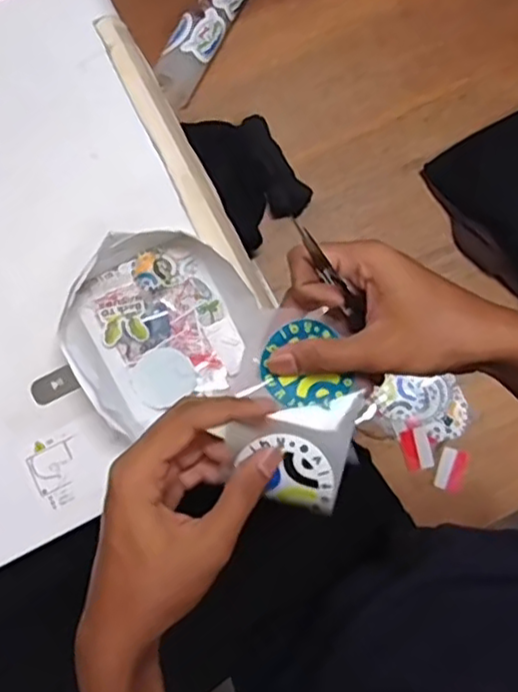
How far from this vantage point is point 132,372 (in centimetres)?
57.9

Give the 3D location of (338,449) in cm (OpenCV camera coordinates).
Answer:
(4.7, 6.0, 38.4)

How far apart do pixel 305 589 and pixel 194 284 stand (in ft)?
1.177

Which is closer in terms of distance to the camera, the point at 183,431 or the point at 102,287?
the point at 183,431

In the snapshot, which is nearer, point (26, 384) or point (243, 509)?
point (243, 509)

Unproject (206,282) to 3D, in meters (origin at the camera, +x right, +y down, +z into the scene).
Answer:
(-0.048, -0.058, 0.598)

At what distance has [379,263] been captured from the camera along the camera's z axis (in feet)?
1.226

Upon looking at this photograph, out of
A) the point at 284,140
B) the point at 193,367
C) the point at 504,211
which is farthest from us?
the point at 284,140

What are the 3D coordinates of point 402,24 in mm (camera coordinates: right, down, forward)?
(184, -411, 830)

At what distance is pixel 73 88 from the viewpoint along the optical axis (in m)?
0.627

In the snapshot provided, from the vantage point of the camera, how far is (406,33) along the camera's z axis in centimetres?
82.9

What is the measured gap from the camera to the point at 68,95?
0.627 metres

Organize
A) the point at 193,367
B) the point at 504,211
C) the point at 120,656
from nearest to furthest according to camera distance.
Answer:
the point at 120,656, the point at 193,367, the point at 504,211

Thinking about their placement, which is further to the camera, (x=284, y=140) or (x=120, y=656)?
(x=284, y=140)

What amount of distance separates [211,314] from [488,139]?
40.3 cm

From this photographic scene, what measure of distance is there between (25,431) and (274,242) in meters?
0.360

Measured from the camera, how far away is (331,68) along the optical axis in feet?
2.692

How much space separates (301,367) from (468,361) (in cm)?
9.5

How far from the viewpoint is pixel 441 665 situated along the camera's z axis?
396mm

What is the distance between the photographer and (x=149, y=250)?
59.1cm

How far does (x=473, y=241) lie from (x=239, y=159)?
0.293 m

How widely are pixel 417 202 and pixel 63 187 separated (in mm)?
422

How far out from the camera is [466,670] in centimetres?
37.9
